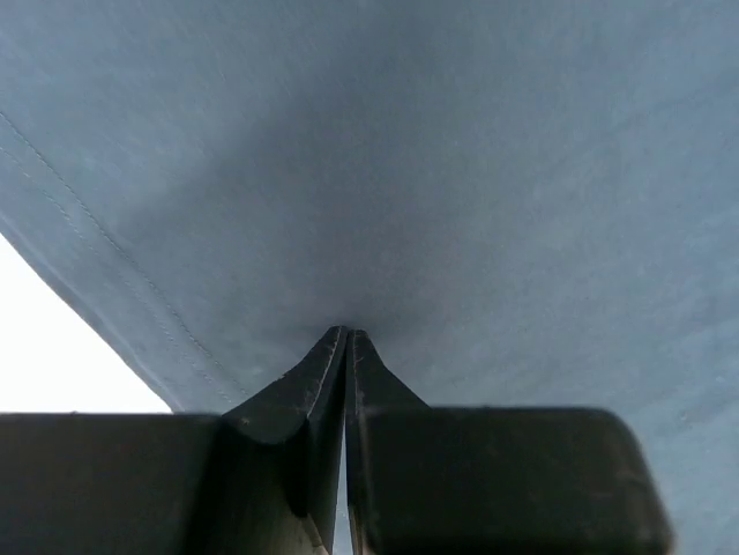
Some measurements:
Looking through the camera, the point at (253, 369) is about 0.153 metres away.
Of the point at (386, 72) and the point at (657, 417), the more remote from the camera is the point at (657, 417).
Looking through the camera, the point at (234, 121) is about 0.117 metres away.
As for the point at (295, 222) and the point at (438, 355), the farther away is the point at (438, 355).
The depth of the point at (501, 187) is 0.129 metres.
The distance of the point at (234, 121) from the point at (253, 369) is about 0.080 metres.
